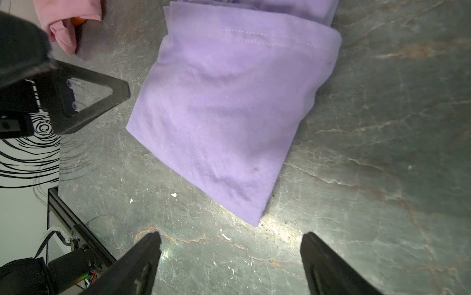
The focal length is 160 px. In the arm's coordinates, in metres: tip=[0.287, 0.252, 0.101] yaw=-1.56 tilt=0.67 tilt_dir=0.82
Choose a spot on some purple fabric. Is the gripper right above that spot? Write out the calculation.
Purple fabric: pixel (224, 101)
Where the gripper would land: (275, 197)
Gap right in the image ≈ -0.040 m
Gap up in the image ≈ 0.091 m
Image right, in the arm's axes = (cos(yaw), sin(yaw)) = (cos(-1.56), sin(-1.56)) = (0.011, -1.000)
Image up, in the arm's axes = (-sin(yaw), cos(yaw)) = (1.000, 0.011)
Move = gap right × image right + gap up × image up = -0.040 × (0.011, -1.000) + 0.091 × (1.000, 0.011) = (0.091, 0.041) m
Target = tip + move = (0.287, 0.252) + (0.091, 0.041) = (0.378, 0.293) m
Distance to move = √(0.091² + 0.041²) = 0.100 m
Lined up (within 0.02 m)? 0.100 ≥ 0.02, so no
